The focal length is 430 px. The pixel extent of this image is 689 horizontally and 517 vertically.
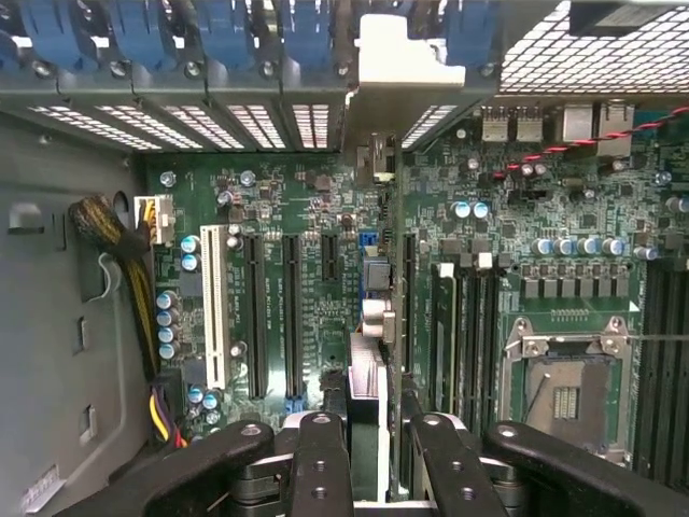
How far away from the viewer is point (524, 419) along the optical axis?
24.1 cm

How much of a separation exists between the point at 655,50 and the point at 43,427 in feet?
0.81

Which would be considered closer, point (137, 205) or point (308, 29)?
point (308, 29)

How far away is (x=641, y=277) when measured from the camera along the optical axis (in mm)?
238

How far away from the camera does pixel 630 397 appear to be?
245mm

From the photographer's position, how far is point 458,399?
0.24m

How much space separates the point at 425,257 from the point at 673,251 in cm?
14.0

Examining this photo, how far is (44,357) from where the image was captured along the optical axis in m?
0.15

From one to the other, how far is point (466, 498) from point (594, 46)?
0.463ft

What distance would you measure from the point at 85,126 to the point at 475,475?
16.3 cm

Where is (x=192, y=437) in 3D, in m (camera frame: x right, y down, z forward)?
(-0.085, 0.098, 0.237)

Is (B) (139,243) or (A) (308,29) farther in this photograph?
(B) (139,243)

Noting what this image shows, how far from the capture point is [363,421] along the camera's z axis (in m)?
0.12

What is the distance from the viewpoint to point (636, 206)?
9.20 inches

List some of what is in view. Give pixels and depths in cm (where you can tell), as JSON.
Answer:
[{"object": "gpu", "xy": [371, 357]}, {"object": "blue clips", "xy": [225, 33], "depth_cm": 10.1}]

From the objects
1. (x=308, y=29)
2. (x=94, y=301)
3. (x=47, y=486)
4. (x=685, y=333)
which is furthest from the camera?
(x=685, y=333)

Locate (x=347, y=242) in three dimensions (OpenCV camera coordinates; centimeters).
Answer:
(0.2, -1.1, 22.9)

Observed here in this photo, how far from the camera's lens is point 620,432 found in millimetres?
246
